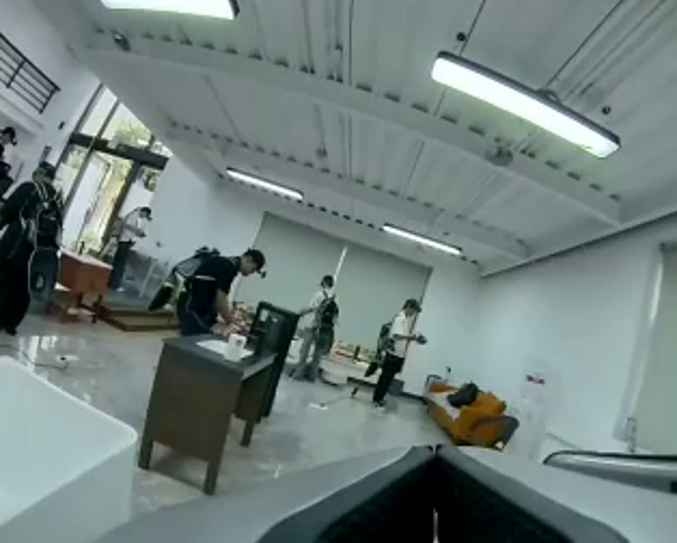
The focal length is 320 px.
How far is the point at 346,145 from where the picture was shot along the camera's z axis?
3.45 m

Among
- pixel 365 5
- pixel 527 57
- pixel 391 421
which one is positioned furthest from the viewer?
pixel 391 421

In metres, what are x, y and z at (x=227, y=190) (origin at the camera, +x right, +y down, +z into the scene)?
(-1.732, -1.230, 5.100)

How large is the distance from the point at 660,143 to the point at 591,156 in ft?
1.77

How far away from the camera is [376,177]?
154.84 inches

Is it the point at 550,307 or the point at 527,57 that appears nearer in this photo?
the point at 527,57

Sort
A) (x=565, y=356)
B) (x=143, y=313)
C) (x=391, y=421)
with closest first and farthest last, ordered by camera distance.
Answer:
(x=565, y=356)
(x=391, y=421)
(x=143, y=313)

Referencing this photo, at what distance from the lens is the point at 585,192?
223.9cm

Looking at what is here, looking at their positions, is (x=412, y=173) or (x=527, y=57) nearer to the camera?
(x=527, y=57)

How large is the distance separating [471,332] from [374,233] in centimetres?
207.7

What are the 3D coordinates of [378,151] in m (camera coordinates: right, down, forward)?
(0.378, -1.254, 3.314)

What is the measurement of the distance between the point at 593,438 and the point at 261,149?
4964mm

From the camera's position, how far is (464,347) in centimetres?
448.5

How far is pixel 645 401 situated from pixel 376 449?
2.43m

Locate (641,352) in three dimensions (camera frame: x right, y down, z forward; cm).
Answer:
(237.7, 66.3, 184.5)

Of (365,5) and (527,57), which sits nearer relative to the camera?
(527,57)

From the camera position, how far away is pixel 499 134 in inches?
88.53

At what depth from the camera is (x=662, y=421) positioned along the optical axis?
1.47m

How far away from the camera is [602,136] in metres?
1.35

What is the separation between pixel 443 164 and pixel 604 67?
6.010 feet

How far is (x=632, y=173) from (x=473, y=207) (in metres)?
1.93

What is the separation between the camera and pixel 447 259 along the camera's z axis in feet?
15.38

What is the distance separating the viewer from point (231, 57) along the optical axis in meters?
2.56
